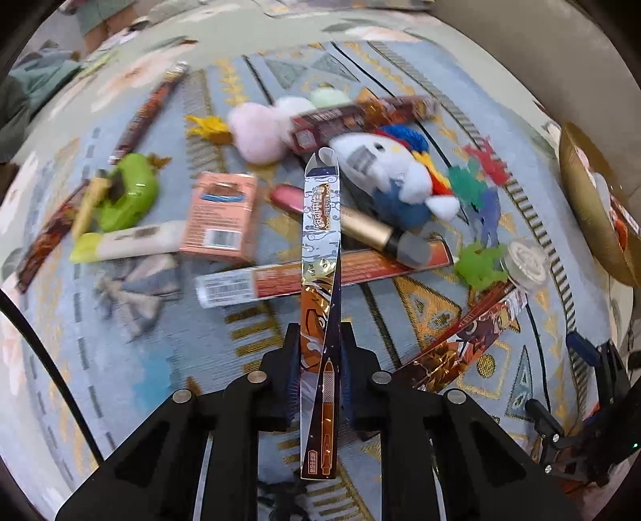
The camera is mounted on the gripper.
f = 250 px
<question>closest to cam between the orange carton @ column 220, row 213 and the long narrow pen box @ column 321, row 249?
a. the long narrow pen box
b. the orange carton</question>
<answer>a</answer>
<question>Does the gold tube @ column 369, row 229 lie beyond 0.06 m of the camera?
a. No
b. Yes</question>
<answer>b</answer>
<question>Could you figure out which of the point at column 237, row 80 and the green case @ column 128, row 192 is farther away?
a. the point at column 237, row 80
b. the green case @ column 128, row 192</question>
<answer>a</answer>
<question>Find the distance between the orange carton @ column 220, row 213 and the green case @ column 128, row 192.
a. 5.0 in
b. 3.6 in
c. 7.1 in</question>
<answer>b</answer>
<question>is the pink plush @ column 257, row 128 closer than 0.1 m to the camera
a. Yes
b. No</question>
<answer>b</answer>
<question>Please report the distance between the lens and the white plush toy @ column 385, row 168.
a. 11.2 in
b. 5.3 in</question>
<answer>b</answer>
